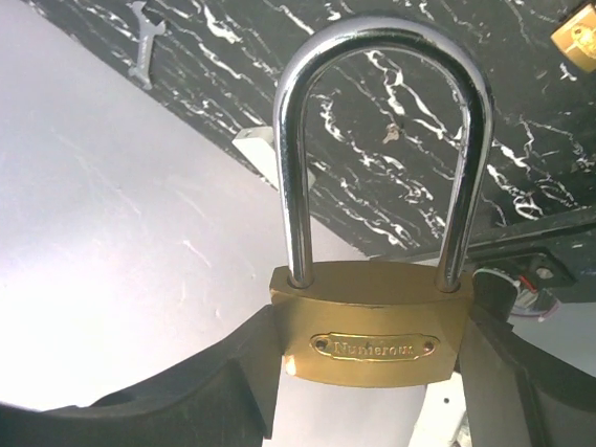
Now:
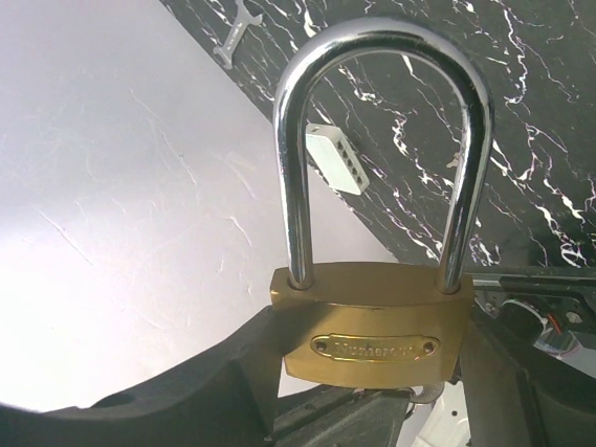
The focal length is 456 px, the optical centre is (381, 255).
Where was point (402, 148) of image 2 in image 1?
[336, 133]
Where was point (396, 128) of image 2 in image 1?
[325, 113]
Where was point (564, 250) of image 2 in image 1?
[517, 205]
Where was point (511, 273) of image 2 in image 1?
[476, 242]
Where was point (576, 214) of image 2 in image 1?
[520, 162]
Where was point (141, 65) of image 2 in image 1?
[59, 102]
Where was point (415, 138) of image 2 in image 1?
[345, 120]
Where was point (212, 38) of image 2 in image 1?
[124, 59]
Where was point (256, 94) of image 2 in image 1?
[183, 110]
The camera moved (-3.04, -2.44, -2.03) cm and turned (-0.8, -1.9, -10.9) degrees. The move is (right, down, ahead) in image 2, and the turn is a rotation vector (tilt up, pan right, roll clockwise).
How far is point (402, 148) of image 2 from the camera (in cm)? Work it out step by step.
Same point in image 1: (336, 133)
Lens distortion: small
With the camera's turn undone = (336, 133) rotated by (0.8, 1.9, 10.9) degrees = (375, 122)
Parallax in x = 375 - 402 = -27 px
Pixels from centre = 375 - 381 = -6 px
Depth = (focal length * move right - pixels from centre * move ahead) / parallax = (456 * (-3.04) - (-6) * (-2.03)) / (-27) = (-1386.24 - 12.18) / (-27) = -1398.42 / (-27) = 51.8 cm
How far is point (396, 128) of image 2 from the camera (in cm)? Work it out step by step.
Same point in image 1: (325, 113)
Lens distortion: small
With the camera's turn undone = (325, 113) rotated by (0.8, 1.9, 10.9) degrees = (368, 100)
Parallax in x = 368 - 396 = -28 px
Pixels from centre = 368 - 381 = -13 px
Depth = (focal length * move right - pixels from centre * move ahead) / parallax = (456 * (-3.04) - (-13) * (-2.03)) / (-28) = (-1386.24 - 26.39) / (-28) = -1412.63 / (-28) = 50.5 cm
